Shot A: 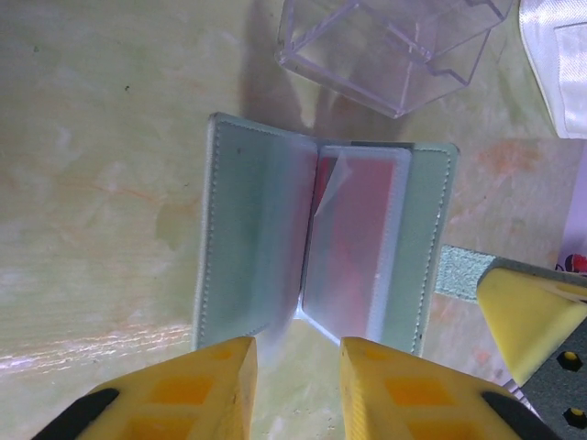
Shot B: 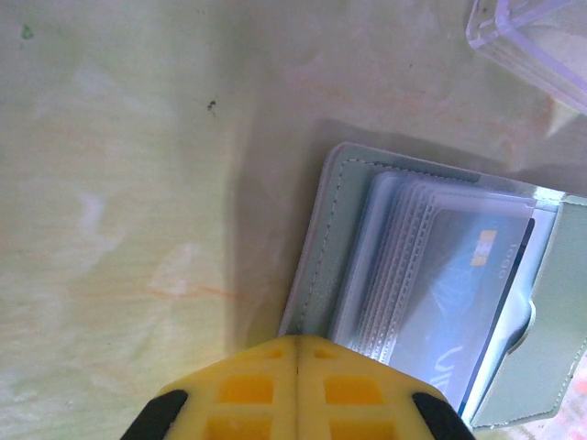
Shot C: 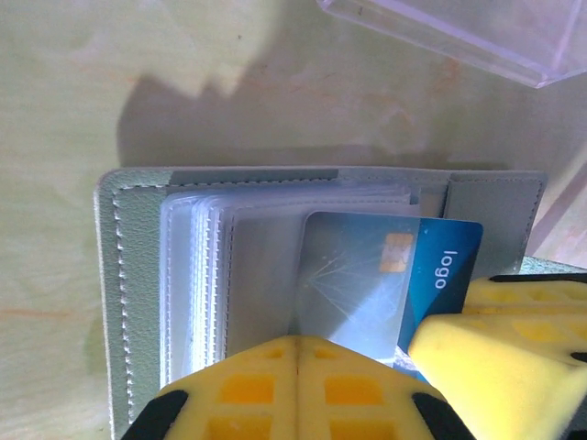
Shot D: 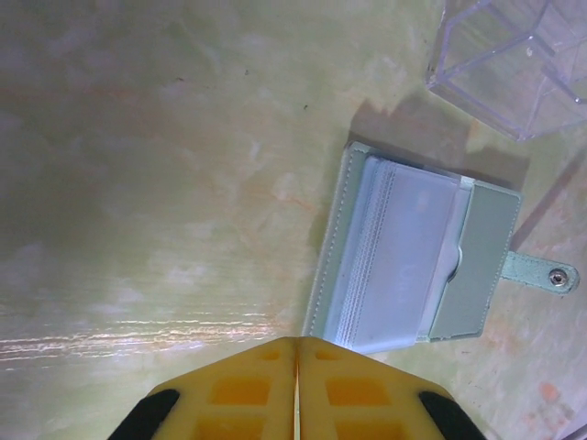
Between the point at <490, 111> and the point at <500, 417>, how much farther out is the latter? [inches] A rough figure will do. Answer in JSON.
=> {"answer_in": 5}
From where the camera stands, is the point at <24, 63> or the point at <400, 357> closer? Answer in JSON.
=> {"answer": "point at <24, 63>"}
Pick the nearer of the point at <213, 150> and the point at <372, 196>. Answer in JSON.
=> {"answer": "point at <213, 150>"}
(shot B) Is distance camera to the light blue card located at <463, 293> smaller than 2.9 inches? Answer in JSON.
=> {"answer": false}
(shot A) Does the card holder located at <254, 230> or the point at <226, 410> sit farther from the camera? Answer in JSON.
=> {"answer": "card holder located at <254, 230>"}
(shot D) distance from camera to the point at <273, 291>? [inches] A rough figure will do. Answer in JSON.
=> {"answer_in": 6}
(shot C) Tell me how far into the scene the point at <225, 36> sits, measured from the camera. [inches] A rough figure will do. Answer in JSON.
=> {"answer_in": 3}
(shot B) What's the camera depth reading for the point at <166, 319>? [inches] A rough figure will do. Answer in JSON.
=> {"answer_in": 3}
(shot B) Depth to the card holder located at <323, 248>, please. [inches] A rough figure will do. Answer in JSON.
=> {"answer_in": 3}
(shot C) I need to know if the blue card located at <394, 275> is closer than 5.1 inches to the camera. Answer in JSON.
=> {"answer": true}
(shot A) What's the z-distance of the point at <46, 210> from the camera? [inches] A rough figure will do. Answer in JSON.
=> {"answer_in": 5}
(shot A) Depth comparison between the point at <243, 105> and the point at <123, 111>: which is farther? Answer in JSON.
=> {"answer": "point at <243, 105>"}
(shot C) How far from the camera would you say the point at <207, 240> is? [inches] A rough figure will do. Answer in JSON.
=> {"answer_in": 3}
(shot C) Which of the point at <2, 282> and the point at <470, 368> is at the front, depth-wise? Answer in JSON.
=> {"answer": "point at <2, 282>"}
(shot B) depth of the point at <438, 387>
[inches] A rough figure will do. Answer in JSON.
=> {"answer_in": 5}
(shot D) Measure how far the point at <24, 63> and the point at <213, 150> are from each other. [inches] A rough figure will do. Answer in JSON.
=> {"answer_in": 2}
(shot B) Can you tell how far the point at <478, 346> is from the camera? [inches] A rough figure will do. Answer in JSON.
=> {"answer_in": 5}
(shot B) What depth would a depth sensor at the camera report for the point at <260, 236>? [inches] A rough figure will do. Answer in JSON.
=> {"answer_in": 3}
